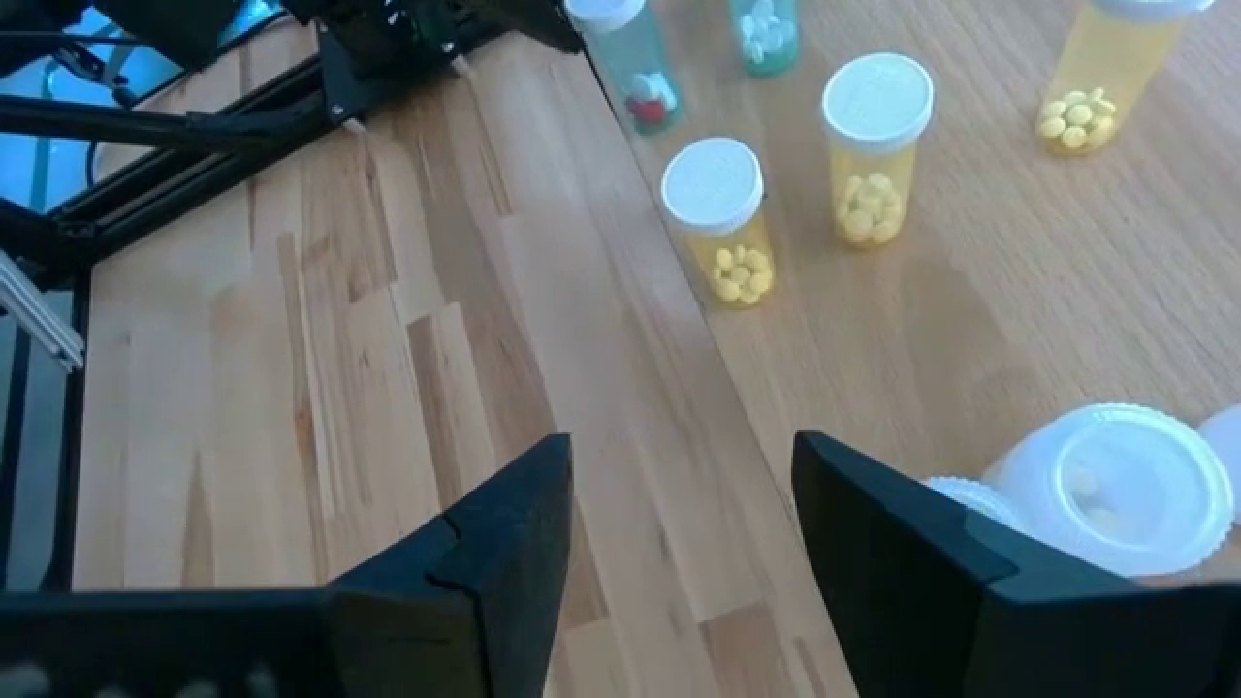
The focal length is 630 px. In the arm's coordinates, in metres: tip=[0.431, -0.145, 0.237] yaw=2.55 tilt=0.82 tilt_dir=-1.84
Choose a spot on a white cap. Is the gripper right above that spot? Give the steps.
White cap: pixel (877, 105)
Going straight down, the gripper lands at: (804, 562)
Error right in the picture ≈ 0.044 m
Error up in the picture ≈ 0.091 m
Picture right, in the arm's axes = (cos(yaw), sin(yaw)) = (cos(2.55), sin(2.55)) = (-0.830, 0.558)
Picture up, in the arm's axes = (-sin(yaw), cos(yaw)) = (-0.558, -0.830)
Move = error right × picture right + error up × picture up = 0.044 × (-0.830, 0.558) + 0.091 × (-0.558, -0.830) = (-0.087, -0.051) m
Target = tip + move = (0.431, -0.145) + (-0.087, -0.051) = (0.344, -0.196) m
Distance to move = √((-0.087)² + (-0.051)²) = 0.101 m
Lined up (within 0.02 m)? 0.101 ≥ 0.02, so no
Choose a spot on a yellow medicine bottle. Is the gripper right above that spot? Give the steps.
Yellow medicine bottle: pixel (712, 173)
Going straight down, the gripper lands at: (804, 562)
Error right in the picture ≈ 0.001 m
Error up in the picture ≈ 0.080 m
Picture right, in the arm's axes = (cos(yaw), sin(yaw)) = (cos(2.55), sin(2.55)) = (-0.830, 0.558)
Picture up, in the arm's axes = (-sin(yaw), cos(yaw)) = (-0.558, -0.830)
Move = error right × picture right + error up × picture up = 0.001 × (-0.830, 0.558) + 0.080 × (-0.558, -0.830) = (-0.045, -0.066) m
Target = tip + move = (0.431, -0.145) + (-0.045, -0.066) = (0.386, -0.211) m
Distance to move = √((-0.045)² + (-0.066)²) = 0.080 m
Lined up (within 0.02 m)? 0.080 ≥ 0.02, so no
